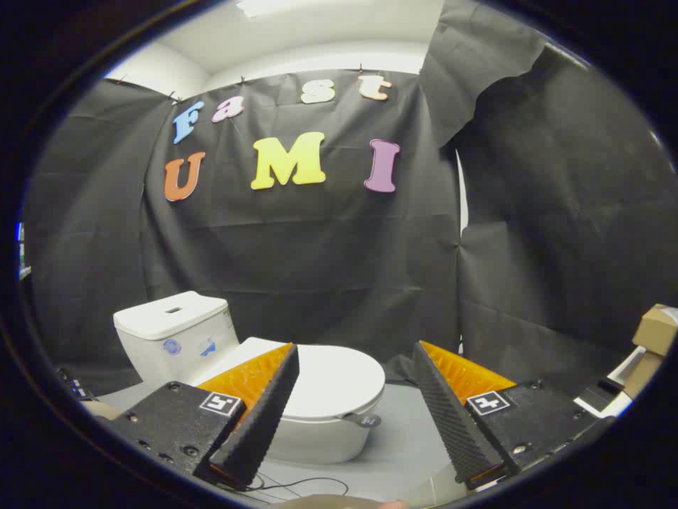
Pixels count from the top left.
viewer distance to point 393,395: 85.5 centimeters
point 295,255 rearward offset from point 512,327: 61.5 centimeters
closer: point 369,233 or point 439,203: point 439,203
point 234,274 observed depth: 117.8 centimeters
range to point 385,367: 117.9 centimeters
